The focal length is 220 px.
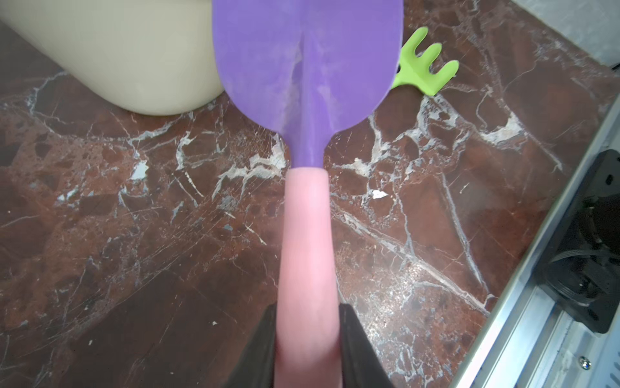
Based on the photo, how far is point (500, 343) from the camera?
20.2cm

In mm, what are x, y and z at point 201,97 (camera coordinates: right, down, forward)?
(-109, -92, 223)

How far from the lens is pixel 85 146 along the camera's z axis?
0.734ft

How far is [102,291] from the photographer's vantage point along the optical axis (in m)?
0.189

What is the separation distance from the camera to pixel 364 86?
88mm

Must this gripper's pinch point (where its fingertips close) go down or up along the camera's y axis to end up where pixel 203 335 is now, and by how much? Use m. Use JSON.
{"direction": "down", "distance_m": 0.064}

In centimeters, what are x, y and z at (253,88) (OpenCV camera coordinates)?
(-2.3, -4.0, 9.0)

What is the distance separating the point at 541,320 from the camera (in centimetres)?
21.1

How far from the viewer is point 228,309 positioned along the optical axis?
0.193 m

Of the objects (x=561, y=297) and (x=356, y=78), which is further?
(x=561, y=297)

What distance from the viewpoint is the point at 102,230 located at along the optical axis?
20.3 cm

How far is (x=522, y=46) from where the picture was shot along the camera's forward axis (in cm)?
32.0

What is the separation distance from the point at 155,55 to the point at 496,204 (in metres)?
0.355

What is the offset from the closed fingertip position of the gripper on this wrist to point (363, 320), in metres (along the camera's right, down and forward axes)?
(0.051, 0.059, 0.104)

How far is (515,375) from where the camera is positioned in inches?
7.68

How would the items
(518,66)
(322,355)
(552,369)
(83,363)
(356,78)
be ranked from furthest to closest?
(518,66)
(552,369)
(83,363)
(356,78)
(322,355)

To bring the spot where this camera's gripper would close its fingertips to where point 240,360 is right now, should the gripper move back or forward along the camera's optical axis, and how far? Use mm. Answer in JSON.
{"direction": "back", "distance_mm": 41}

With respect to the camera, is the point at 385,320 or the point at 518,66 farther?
the point at 518,66

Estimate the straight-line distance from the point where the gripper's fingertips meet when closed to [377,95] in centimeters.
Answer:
9.2

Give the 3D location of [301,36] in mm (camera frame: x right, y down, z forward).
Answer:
(-3, -60, 89)

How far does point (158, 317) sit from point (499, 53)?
511mm

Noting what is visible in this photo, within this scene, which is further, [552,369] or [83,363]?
[552,369]

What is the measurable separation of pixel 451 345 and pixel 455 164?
176 mm

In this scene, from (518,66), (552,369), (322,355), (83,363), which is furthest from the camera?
(518,66)

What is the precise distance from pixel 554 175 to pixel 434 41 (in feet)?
0.722

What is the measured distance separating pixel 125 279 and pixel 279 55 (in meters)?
0.222

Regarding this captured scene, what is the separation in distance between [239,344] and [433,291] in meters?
0.185
